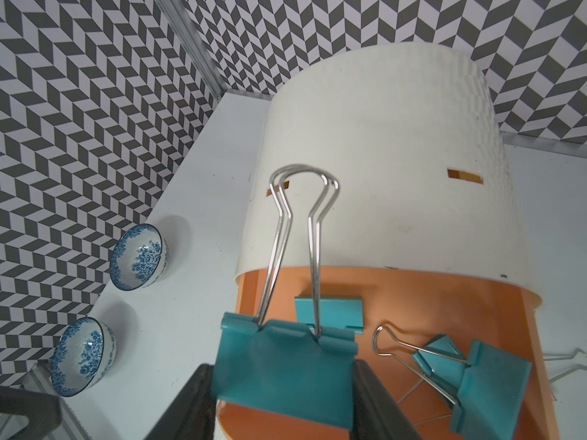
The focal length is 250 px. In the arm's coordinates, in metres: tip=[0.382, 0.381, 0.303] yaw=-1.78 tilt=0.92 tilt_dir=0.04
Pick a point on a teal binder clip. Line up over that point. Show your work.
Teal binder clip: pixel (284, 373)
Going straight down, the gripper lands at: (272, 370)
Offset right in the picture ≈ 0.008 m
Offset up in the picture ≈ 0.001 m
Picture right, in the arm's axes = (cos(yaw), sin(yaw)) = (cos(-1.78), sin(-1.78)) = (-0.208, -0.978)
Picture up, in the arm's axes = (-sin(yaw), cos(yaw)) = (0.978, -0.208)
Move = offset right * picture right + offset up * picture up = 0.008 * (-0.208, -0.978) + 0.001 * (0.978, -0.208) = (-0.001, -0.008) m
Target = tip + move = (0.382, 0.381) + (-0.001, -0.008) = (0.381, 0.373) m
Length of the move = sqrt((-0.001)^2 + (-0.008)^2) = 0.008 m
Lined up to begin with (within 0.02 m)? 0.008 < 0.02, so yes
